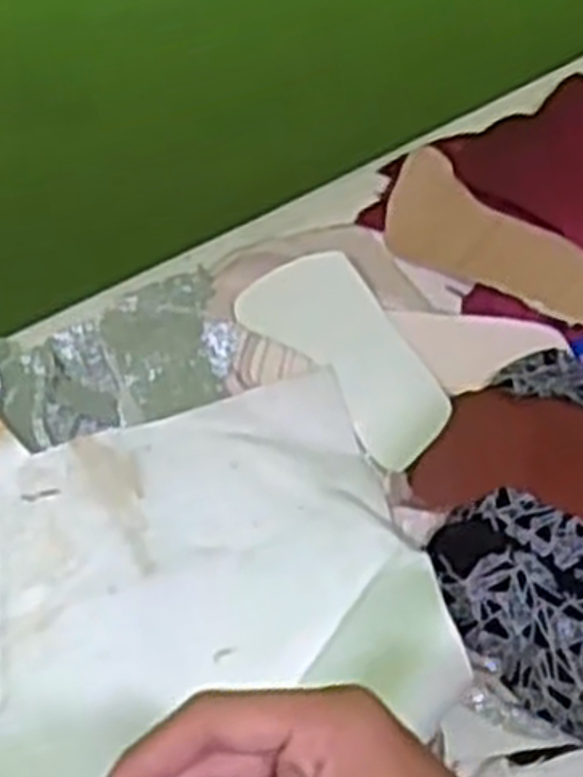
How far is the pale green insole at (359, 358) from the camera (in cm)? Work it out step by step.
Endpoints: (270, 270), (436, 439)
Actual span: about 14.3 cm
Apparent span = sqrt((436 - 270)^2 + (439 - 270)^2) = 237 px
Focal length: about 1250 px
Distance = focal length * actual span / apparent span = 1250 * 14.3 / 237 = 75.4 cm
